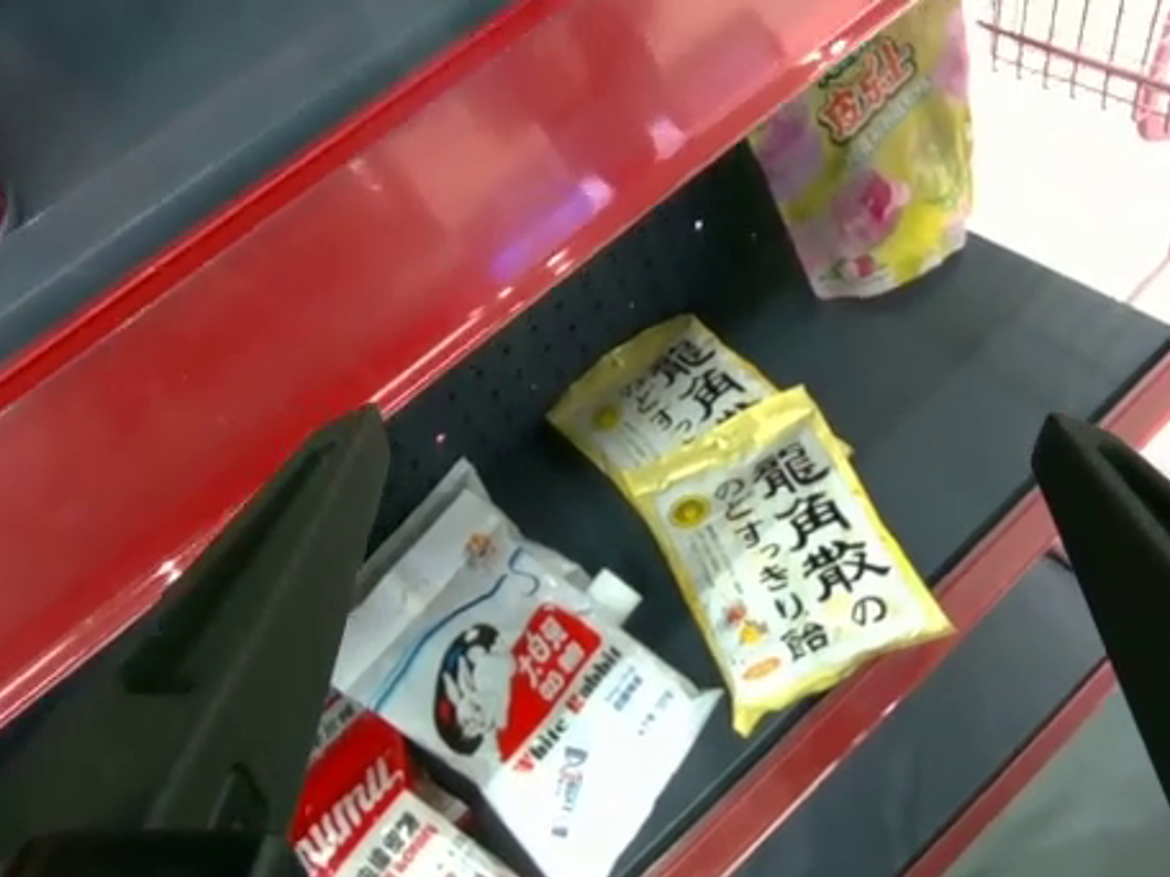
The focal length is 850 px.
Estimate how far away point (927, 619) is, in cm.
47.0
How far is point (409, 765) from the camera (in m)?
0.479
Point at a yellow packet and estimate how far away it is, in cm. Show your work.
Pixel: (804, 593)
Edge pixels: (688, 600), (872, 508)
Size in the image = √((872 − 688)² + (600 − 508)²) = 206 px
Physical size ≈ 12.3 cm
Distance = focal length × physical size / size in the image = 850 × 12.3 / 206 = 50.8 cm
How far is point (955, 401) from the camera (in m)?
0.561
